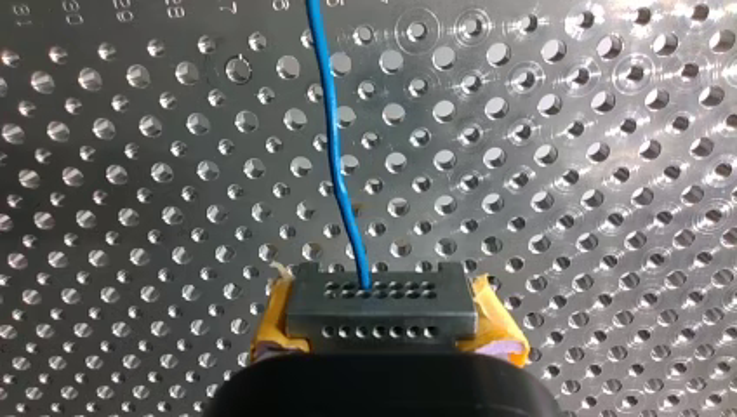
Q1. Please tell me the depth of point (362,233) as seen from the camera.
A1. 23.2 centimeters.

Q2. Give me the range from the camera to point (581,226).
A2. 22.4 centimeters.

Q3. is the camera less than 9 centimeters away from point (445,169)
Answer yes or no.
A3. No.

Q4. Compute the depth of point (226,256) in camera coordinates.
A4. 24.3 centimeters.

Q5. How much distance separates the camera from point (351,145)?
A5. 21.5 centimeters.

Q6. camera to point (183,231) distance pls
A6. 23.6 centimeters.

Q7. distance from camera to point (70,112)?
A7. 21.6 centimeters.

